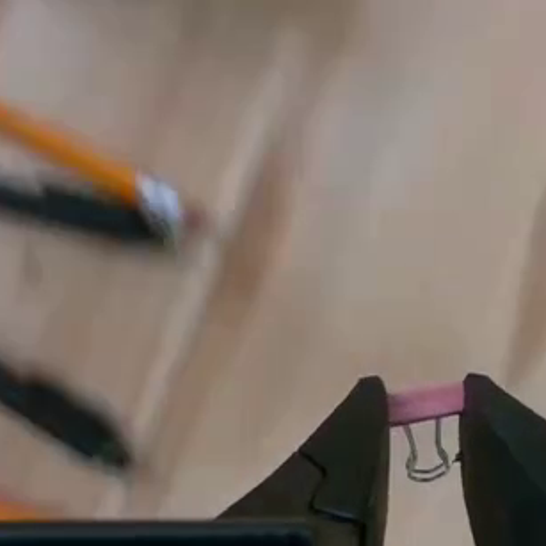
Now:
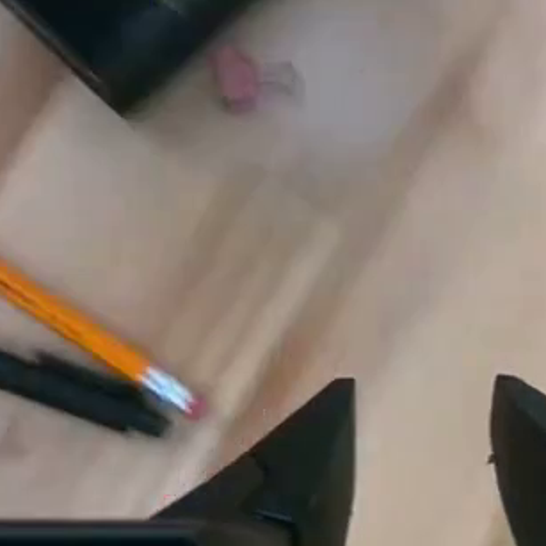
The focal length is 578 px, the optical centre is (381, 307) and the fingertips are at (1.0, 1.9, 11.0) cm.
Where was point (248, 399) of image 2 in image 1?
[239, 217]
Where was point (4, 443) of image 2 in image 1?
[24, 271]
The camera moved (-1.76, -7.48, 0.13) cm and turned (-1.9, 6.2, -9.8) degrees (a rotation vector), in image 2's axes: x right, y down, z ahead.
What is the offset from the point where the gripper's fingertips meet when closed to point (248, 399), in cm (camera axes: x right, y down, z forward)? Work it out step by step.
In image 1: (239, 217)
Lens distortion: small
Without the rotation = (239, 217) rotated by (1.9, -6.2, 9.8) degrees = (190, 165)
Parallax in y = 165 − 399 = -234 px
Pixels from centre = 165 − 307 = -142 px
Depth = (focal length × move down − pixels from centre × move ahead) ÷ parallax = (578 × (-7.48) − (-142) × 0.13) ÷ (-234) = (-4323.44 − (-18.46)) ÷ (-234) = -4304.98 ÷ (-234) = 18.4 cm
Right of the camera = (x − centre x) × depth ÷ focal length = (248 − 381) × 18.4 ÷ 578 = -4.2 cm
Down from the camera = (y − centre y) × depth ÷ focal length = (399 − 307) × 18.4 ÷ 578 = 2.9 cm
Offset = (right, down, depth) − fingertips = (-4.2, 2.9, 18.4) − (1.0, 1.9, 11.0) = (-5.2, 1.0, 7.4) cm
Between the fingers? no
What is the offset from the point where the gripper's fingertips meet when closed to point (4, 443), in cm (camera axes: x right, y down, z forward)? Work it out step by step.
In image 1: (24, 271)
Lens distortion: small
Without the rotation = (24, 271) rotated by (1.9, -6.2, 9.8) degrees = (-56, 177)
Parallax in y = 177 − 443 = -266 px
Pixels from centre = 177 − 307 = -130 px
Depth = (focal length × move down − pixels from centre × move ahead) ÷ parallax = (578 × (-7.48) − (-130) × 0.13) ÷ (-266) = (-4323.44 − (-16.9)) ÷ (-266) = -4306.54 ÷ (-266) = 16.2 cm
Right of the camera ≈ -10.7 cm
Down from the camera ≈ 3.9 cm
Offset = (right, down, depth) − fingertips = (-10.7, 3.9, 16.2) − (1.0, 1.9, 11.0) = (-11.7, 2.0, 5.2) cm
Between the fingers? no
